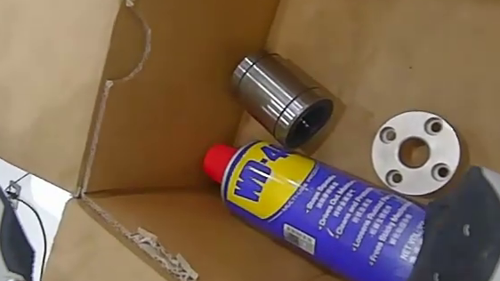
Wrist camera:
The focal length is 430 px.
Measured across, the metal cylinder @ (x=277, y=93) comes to 2 inches.
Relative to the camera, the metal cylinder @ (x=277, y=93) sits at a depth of 12 inches.
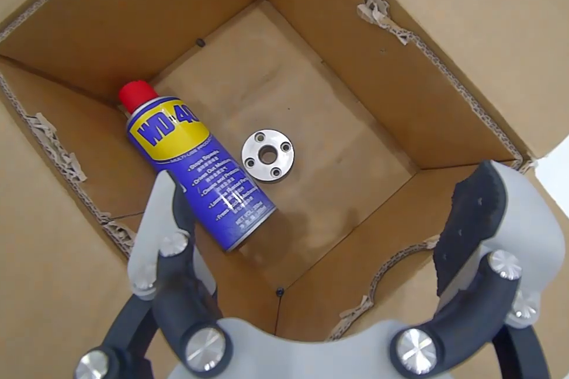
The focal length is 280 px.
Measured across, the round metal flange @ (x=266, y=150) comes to 2 inches.
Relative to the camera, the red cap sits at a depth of 11 inches.
